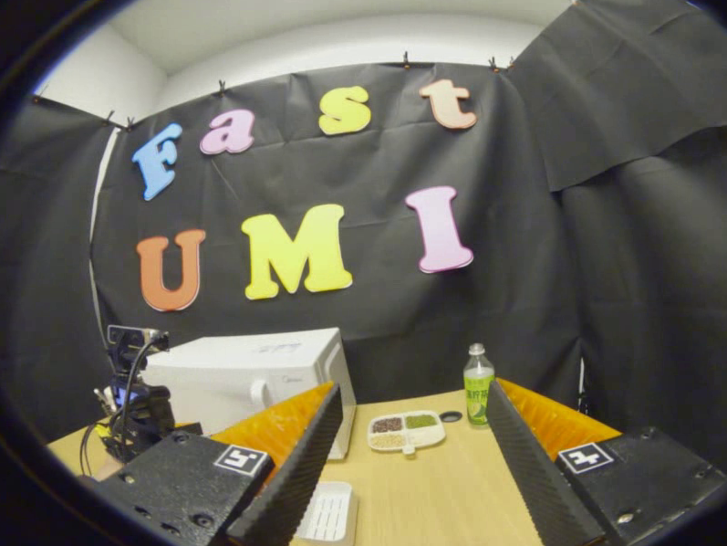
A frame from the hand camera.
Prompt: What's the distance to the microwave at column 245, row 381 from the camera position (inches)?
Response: 17.6 inches

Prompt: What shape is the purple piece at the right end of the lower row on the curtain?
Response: A capital letter I

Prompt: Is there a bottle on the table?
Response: Yes, there is.

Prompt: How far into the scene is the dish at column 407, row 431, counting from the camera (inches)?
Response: 20.4 inches

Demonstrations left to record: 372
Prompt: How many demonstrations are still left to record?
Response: There are 372 demonstrations left to record.

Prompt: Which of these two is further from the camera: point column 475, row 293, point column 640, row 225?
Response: point column 475, row 293

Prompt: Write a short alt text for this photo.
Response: A two-fingered gripper reaches over a wooden table in front of a black curtain with colorful letters on it.

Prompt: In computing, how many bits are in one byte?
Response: Eight bits

